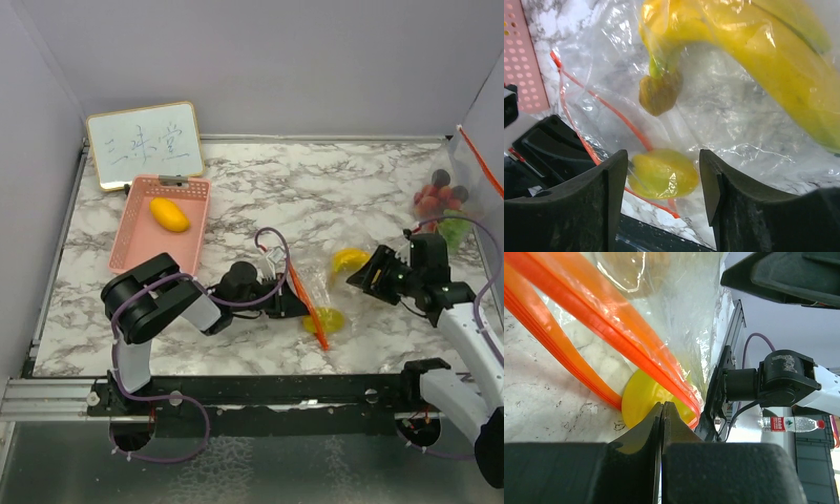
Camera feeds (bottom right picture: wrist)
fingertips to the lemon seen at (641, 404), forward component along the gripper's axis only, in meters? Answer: 0.005 meters
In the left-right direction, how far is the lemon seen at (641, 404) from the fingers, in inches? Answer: left 0.7 inches
